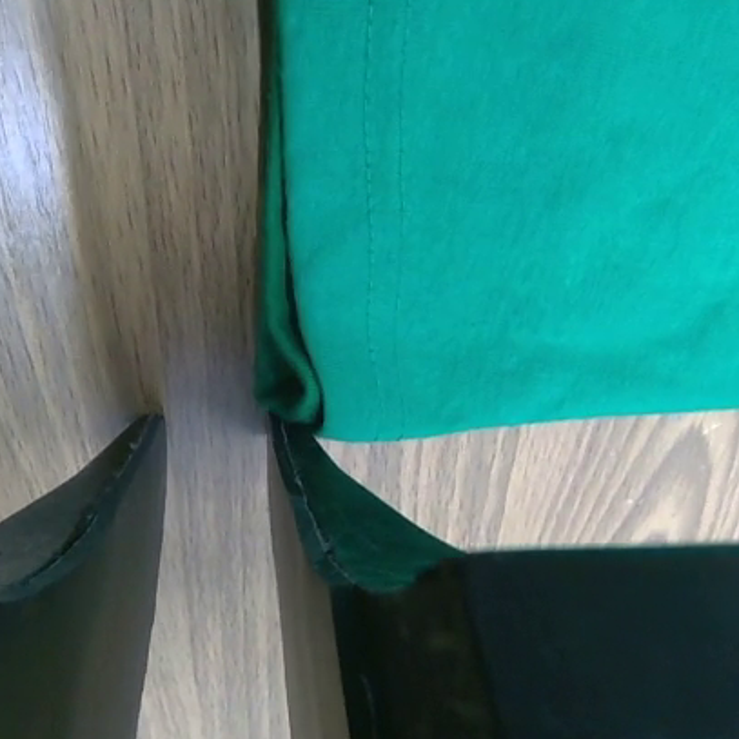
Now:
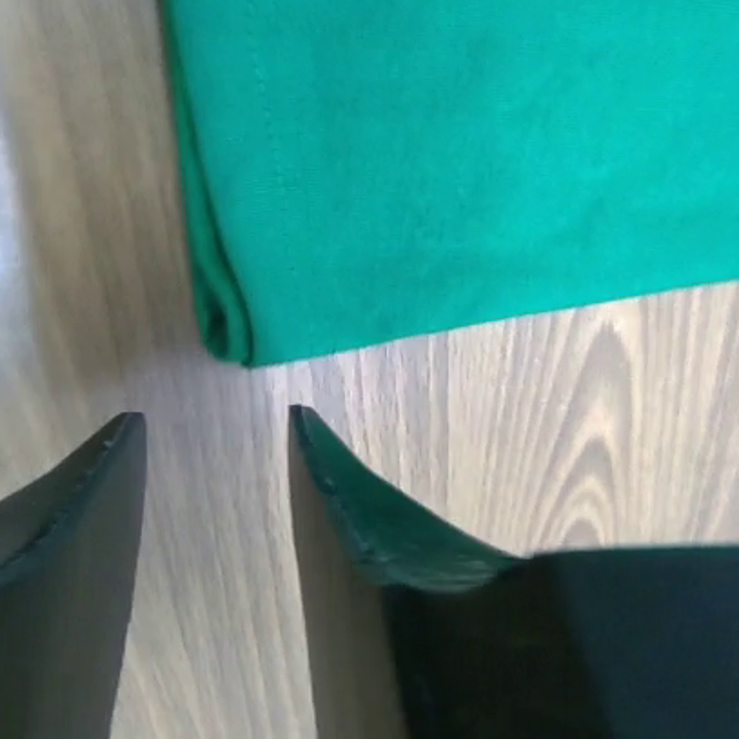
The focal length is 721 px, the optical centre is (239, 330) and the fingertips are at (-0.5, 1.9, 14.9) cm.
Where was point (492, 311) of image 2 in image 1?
[579, 409]
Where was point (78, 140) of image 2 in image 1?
[154, 183]
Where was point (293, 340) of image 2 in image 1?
[361, 421]
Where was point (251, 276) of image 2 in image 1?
[325, 353]
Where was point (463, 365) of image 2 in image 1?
[533, 451]
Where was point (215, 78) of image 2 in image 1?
[317, 144]
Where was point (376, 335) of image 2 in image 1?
[450, 423]
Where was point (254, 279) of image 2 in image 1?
[328, 356]
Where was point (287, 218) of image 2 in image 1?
[374, 297]
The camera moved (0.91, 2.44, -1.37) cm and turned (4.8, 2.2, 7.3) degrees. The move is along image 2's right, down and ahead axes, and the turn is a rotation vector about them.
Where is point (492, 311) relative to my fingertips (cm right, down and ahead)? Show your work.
Match in image 1: (579, 409)
Lens distortion: small
Without the rotation = (579, 409) rotated by (-4.8, -2.2, -7.3) degrees = (560, 427)
Disparity in y = 427 - 311 = 116 px
Pixels from centre = 427 - 330 = 97 px
Depth = (focal length × move down - pixels from centre × move ahead) / disparity = (721 × 2.44 - 97 × (-1.37)) / 116 = (1759.24 - (-132.89)) / 116 = 1892.13 / 116 = 16.3 cm
Right of the camera = (x - centre x) × depth / focal length = (492 - 239) × 16.3 / 721 = 5.7 cm
Down from the camera = (y - centre y) × depth / focal length = (311 - 330) × 16.3 / 721 = -0.4 cm
From the fingertips = (right, down, depth) - fingertips = (5.7, -0.4, 16.3) - (-0.5, 1.9, 14.9) = (6.2, -2.3, 1.4) cm
Would the fingertips close on that exact spot? no
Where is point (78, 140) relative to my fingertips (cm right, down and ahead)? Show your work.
Match in image 1: (154, 183)
Lens distortion: small
Without the rotation = (154, 183) rotated by (-4.8, -2.2, -7.3) degrees = (113, 258)
Disparity in y = 258 - 140 = 118 px
Pixels from centre = 258 - 330 = -72 px
Depth = (focal length × move down - pixels from centre × move ahead) / disparity = (721 × 2.44 - (-72) × (-1.37)) / 118 = (1759.24 - 98.64) / 118 = 1660.6 / 118 = 14.1 cm
Right of the camera = (x - centre x) × depth / focal length = (78 - 239) × 14.1 / 721 = -3.1 cm
Down from the camera = (y - centre y) × depth / focal length = (140 - 330) × 14.1 / 721 = -3.7 cm
From the fingertips = (right, down, depth) - fingertips = (-3.1, -3.7, 14.1) - (-0.5, 1.9, 14.9) = (-2.6, -5.6, -0.8) cm
Would the fingertips close on that exact spot? no
